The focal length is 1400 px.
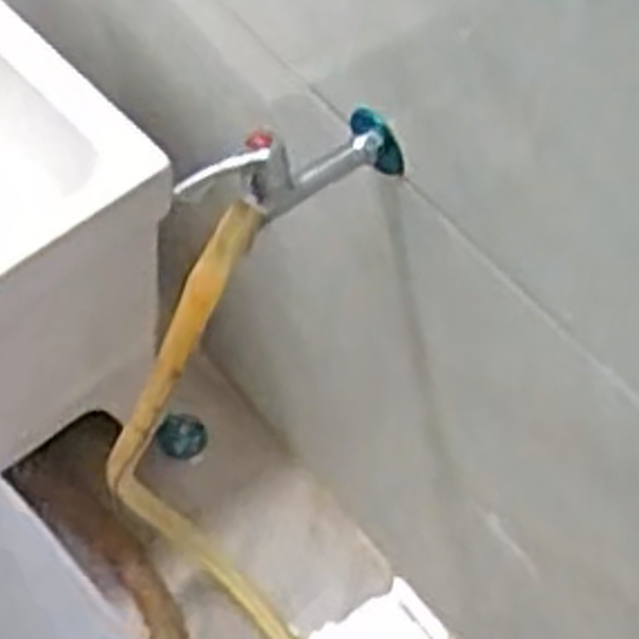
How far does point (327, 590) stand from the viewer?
55.13 inches

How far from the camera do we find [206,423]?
4.658 ft

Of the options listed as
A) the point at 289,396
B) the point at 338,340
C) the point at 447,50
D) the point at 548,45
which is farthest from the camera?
the point at 289,396

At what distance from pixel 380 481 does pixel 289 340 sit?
160 mm

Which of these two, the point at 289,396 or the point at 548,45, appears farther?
the point at 289,396

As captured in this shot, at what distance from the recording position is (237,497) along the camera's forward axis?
1434mm

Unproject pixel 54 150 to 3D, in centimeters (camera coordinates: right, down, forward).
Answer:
(-21.3, -13.5, 111.6)

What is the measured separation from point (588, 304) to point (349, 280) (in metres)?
0.336

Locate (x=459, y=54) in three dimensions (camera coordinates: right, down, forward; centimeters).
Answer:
(8.1, -15.3, 80.3)

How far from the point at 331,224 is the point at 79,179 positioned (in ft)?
0.688

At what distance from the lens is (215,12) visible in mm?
1022

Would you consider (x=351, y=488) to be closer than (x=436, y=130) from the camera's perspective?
No

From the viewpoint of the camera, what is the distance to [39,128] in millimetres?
1126

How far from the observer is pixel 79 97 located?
1.114 metres

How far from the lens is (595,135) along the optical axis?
0.711 m

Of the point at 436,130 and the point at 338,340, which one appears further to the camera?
the point at 338,340

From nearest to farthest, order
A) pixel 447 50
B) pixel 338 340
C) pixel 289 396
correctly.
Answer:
pixel 447 50, pixel 338 340, pixel 289 396

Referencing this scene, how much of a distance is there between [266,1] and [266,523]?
636 mm

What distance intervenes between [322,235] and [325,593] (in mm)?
461

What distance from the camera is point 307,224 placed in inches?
42.56

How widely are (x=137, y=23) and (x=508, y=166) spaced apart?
0.478m

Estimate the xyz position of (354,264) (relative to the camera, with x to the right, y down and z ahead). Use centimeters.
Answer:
(2.7, -4.2, 107.9)

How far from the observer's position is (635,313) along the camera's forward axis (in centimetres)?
76.3
